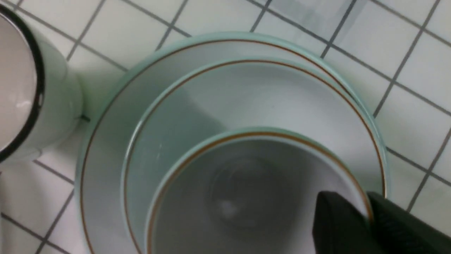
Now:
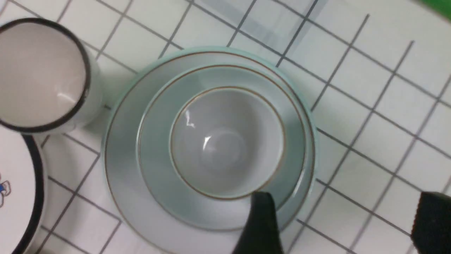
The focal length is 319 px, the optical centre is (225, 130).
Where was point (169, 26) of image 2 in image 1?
[171, 5]
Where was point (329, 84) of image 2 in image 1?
[395, 82]
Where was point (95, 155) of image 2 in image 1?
[71, 186]
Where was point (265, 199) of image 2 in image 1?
on the gripper
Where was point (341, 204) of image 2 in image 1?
hidden
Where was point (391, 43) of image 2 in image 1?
out of view
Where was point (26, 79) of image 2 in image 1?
out of view
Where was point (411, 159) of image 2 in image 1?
out of view
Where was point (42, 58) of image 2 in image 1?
out of view
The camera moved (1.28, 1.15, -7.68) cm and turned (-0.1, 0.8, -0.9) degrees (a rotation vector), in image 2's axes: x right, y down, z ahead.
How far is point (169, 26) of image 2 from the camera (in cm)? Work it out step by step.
Match in image 1: (171, 5)
Lens distortion: small
With the camera's turn undone = (171, 5) rotated by (0.1, -0.8, 0.9) degrees = (168, 3)
Disparity in y = 3 - 26 = -23 px
Pixels from centre = 3 - 130 = -127 px
Depth = (focal length * move down - pixels from centre * move ahead) / disparity = (319 * 1.15 - (-127) * (-7.68)) / (-23) = (366.85 - 975.36) / (-23) = -608.51 / (-23) = 26.5 cm
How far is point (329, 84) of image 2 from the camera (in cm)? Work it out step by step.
Match in image 1: (395, 82)
Lens distortion: small
With the camera's turn undone = (395, 82) rotated by (0.1, -0.8, 0.9) degrees = (390, 84)
Disparity in x = 390 - 329 = 61 px
Pixels from centre = 390 - 225 = 165 px
Depth = (focal length * move right - pixels from centre * move ahead) / disparity = (319 * 1.28 - 165 * (-7.68)) / 61 = (408.32 - (-1267.2)) / 61 = 1675.52 / 61 = 27.5 cm
